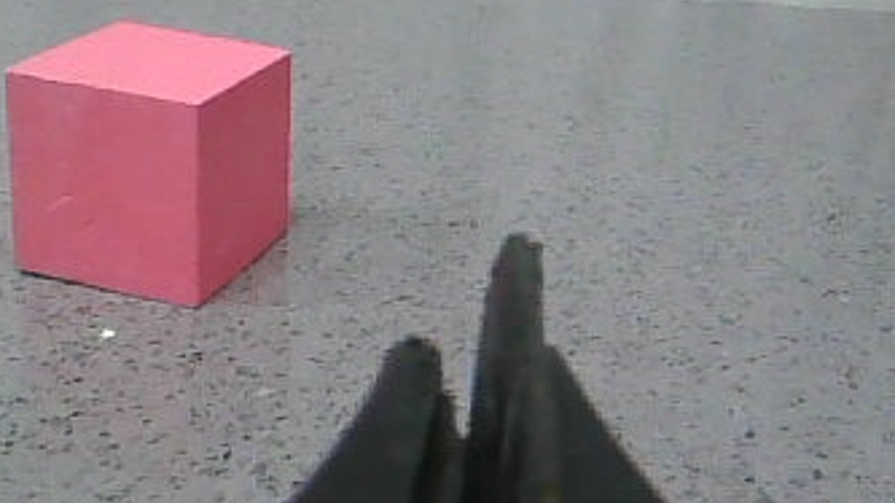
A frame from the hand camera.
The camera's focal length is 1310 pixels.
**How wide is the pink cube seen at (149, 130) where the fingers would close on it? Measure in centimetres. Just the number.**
8.0

